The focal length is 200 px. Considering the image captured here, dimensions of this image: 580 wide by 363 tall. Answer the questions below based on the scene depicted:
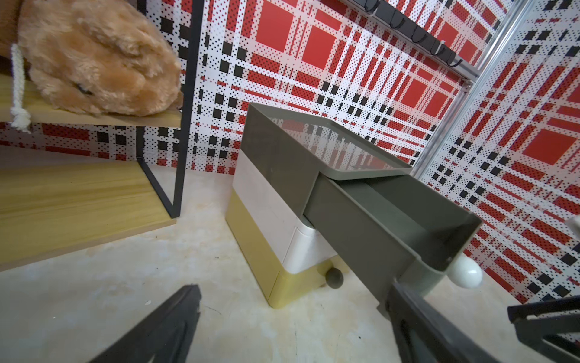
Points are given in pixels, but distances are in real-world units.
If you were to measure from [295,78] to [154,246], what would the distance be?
1.479 feet

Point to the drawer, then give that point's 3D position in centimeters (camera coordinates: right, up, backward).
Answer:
[361,226], at (6.0, -3.9, -18.0)

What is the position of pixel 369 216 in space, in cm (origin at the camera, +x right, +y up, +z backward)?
(6.5, -3.0, -17.2)

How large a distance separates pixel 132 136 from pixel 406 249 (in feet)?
1.844

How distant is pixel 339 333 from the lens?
0.294 m

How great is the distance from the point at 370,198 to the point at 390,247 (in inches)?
7.41

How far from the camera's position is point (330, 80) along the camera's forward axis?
0.551 m

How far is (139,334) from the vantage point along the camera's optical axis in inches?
2.52

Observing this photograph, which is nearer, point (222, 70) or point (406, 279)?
point (406, 279)

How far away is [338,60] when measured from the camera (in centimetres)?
52.5

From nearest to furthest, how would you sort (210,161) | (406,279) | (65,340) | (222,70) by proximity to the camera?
(406,279), (65,340), (222,70), (210,161)

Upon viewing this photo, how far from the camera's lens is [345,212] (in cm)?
19.2

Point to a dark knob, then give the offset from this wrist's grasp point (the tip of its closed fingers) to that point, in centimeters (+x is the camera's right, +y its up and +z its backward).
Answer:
[334,278], offset (6.5, -9.5, -22.4)

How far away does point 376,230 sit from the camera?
169 mm

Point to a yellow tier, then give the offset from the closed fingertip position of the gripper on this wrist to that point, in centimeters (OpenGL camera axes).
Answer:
(250, 235), offset (-6.7, -3.4, -23.0)

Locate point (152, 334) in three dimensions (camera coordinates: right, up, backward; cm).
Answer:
(-4.6, -4.8, -6.7)

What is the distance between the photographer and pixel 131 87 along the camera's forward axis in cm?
19.2

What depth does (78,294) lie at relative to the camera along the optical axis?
231 millimetres

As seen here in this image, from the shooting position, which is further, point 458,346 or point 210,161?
point 210,161

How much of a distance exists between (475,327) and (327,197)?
1.452 feet
